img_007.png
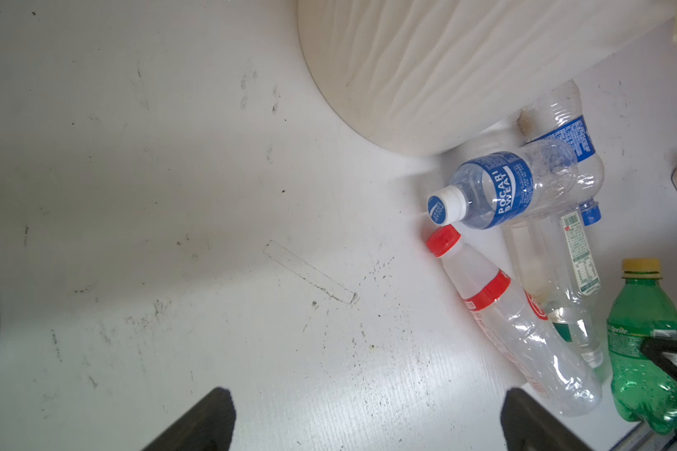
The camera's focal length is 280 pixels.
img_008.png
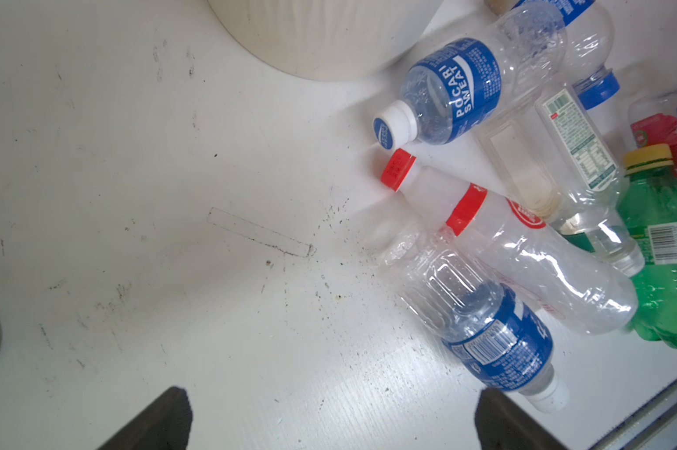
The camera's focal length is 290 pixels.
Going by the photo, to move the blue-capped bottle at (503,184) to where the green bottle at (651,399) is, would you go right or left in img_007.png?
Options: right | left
right
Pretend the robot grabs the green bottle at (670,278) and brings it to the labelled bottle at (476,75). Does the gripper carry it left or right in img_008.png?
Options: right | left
left
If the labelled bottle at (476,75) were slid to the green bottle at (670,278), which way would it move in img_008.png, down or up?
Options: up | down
down
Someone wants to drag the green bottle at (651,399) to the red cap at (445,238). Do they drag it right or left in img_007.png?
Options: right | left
left
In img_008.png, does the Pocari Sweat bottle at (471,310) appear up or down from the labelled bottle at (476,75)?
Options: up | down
down
